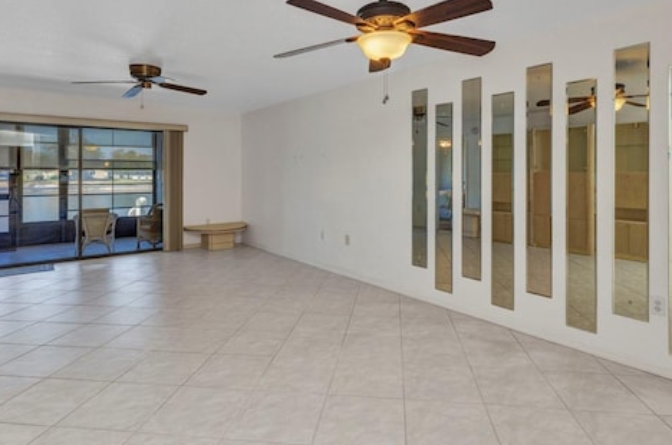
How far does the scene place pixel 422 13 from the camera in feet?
7.10

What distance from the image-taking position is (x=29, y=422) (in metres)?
2.43

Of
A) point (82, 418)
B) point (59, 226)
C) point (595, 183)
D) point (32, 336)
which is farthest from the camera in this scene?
point (59, 226)

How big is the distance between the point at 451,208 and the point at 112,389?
126 inches

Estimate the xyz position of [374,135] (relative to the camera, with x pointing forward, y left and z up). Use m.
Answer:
(5.16, -0.48, 1.09)

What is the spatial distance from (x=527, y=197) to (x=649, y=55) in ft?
4.36

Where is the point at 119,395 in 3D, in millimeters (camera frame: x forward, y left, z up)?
(2712, 1324, -1056)

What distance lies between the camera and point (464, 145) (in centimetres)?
408

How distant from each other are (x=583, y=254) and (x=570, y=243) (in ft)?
0.41

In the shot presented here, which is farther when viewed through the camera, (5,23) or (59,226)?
(59,226)

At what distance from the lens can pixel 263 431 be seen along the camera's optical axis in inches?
91.3

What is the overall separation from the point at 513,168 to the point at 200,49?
314 centimetres

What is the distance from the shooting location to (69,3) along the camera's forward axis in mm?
2939

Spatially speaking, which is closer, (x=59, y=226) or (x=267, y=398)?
(x=267, y=398)

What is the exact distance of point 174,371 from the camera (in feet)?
9.95

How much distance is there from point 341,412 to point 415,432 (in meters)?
0.44

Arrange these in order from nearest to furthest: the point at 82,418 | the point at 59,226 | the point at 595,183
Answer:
the point at 82,418 < the point at 595,183 < the point at 59,226

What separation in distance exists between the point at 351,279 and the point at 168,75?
3.40m

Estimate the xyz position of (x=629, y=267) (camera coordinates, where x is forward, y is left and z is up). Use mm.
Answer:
(2976, -2115, -320)

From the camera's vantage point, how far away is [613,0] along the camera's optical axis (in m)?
2.72

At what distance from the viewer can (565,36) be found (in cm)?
320

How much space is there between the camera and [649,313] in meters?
2.89

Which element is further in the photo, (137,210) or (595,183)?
(137,210)
